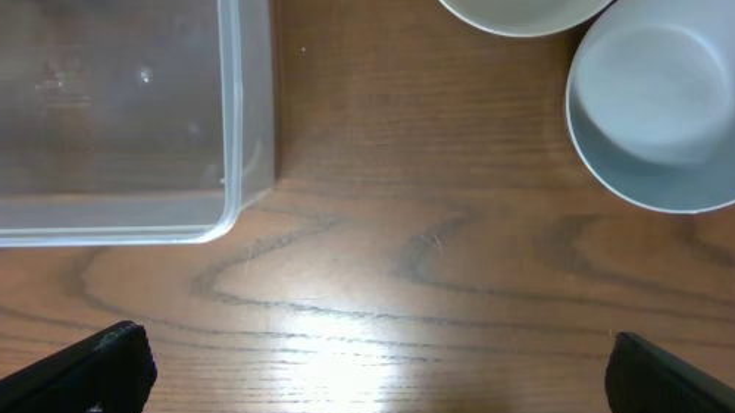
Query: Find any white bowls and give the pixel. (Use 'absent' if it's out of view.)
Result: (691, 93)
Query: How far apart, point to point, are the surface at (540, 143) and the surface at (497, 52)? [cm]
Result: 6
